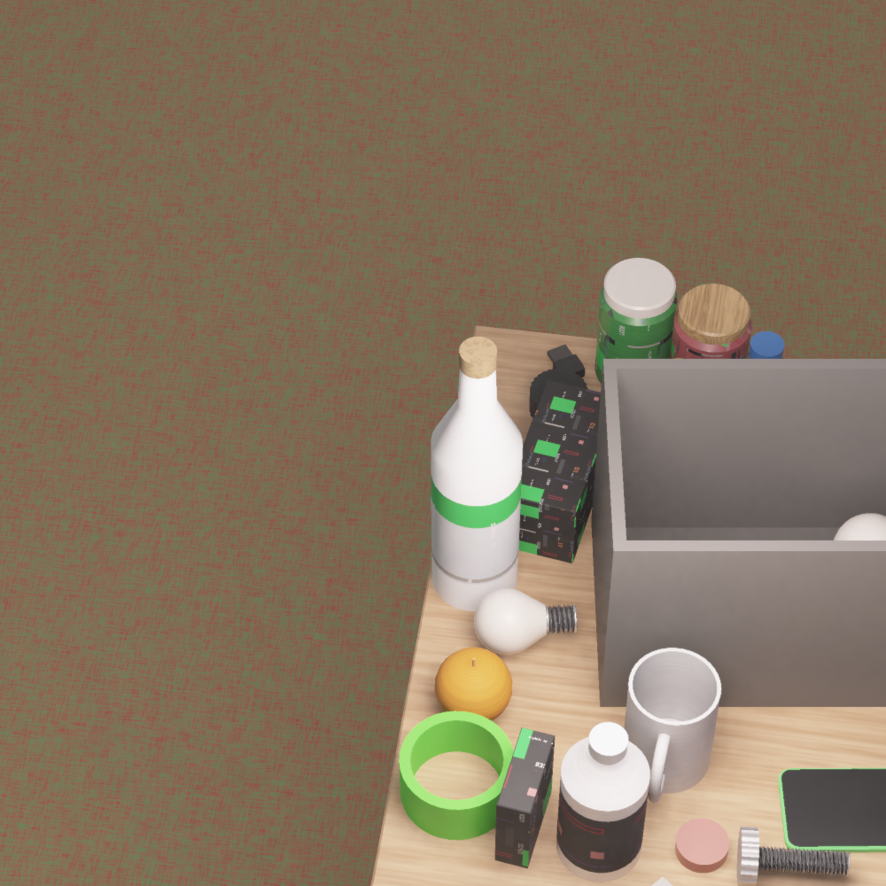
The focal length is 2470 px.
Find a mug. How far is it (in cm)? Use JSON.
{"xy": [674, 699], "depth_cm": 206.6}
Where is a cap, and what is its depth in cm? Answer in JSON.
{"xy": [702, 845], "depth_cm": 200.0}
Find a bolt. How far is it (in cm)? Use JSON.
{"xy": [783, 858], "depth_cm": 197.5}
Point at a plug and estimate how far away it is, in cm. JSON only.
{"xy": [566, 360], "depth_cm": 233.4}
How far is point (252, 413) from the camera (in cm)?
353.3
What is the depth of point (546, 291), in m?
3.683
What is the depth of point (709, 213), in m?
3.786
